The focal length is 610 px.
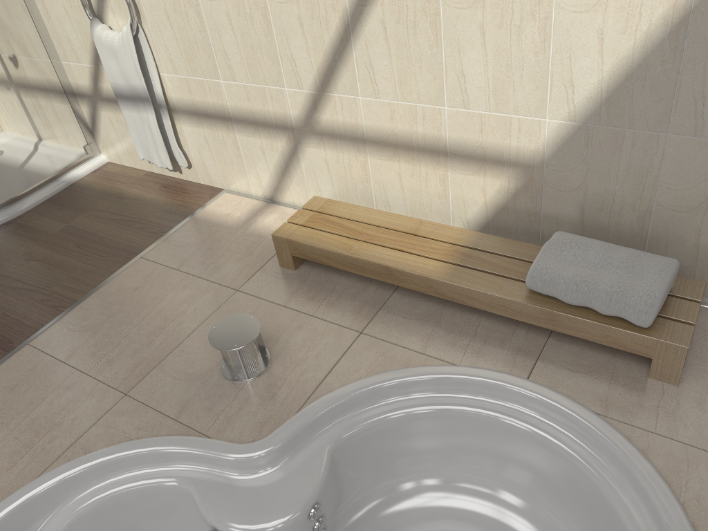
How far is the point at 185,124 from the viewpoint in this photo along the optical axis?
2537 mm

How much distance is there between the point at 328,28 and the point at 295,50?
0.54 ft

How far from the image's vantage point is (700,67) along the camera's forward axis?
1.40m

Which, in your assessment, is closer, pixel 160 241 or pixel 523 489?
pixel 523 489

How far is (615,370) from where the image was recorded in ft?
5.26

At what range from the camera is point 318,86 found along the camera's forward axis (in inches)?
80.3

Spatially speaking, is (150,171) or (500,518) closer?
(500,518)

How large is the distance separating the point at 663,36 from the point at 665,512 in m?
1.05

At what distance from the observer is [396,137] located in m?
1.99

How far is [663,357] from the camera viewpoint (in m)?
1.51

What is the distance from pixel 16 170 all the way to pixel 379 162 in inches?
66.4

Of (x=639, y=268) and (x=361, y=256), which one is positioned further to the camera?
(x=361, y=256)

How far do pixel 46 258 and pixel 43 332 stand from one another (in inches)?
18.6

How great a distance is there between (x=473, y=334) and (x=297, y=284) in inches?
24.6

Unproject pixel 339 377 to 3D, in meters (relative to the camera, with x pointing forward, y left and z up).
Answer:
(1.71, 0.04, -0.31)

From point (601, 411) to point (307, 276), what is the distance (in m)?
1.02

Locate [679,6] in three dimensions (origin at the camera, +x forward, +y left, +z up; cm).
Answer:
(135, -72, 57)

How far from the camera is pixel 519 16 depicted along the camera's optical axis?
1553 mm

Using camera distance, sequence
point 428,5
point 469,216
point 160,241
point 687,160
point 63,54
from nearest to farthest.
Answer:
point 687,160 → point 428,5 → point 469,216 → point 160,241 → point 63,54

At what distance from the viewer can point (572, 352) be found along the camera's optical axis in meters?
1.67

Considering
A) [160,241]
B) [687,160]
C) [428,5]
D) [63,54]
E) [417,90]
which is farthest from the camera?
[63,54]

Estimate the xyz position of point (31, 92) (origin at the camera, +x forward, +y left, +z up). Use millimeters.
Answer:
(2670, 1405, 751)

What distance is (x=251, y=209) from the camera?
2.50 meters
